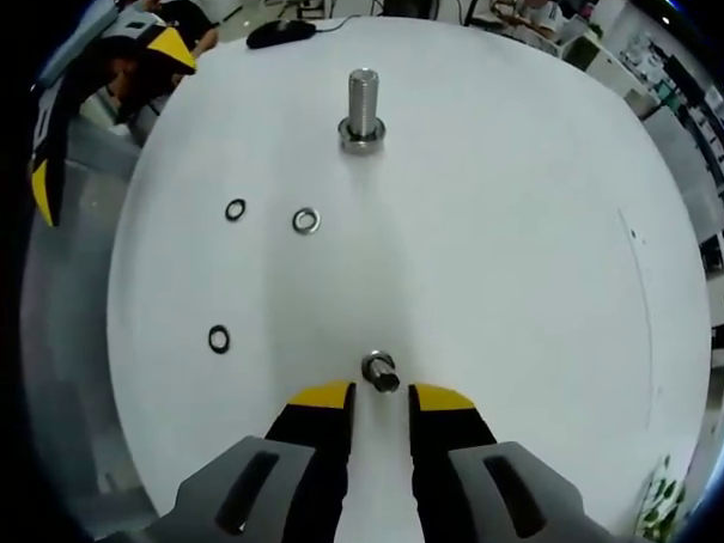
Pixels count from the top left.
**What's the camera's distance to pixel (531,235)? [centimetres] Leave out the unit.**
16.5

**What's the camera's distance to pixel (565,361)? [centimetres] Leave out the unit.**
13.8

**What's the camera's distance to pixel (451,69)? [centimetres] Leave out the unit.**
22.5

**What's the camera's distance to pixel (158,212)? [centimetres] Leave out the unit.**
17.0

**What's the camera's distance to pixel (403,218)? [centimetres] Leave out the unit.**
16.6

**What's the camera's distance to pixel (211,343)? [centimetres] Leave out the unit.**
14.2

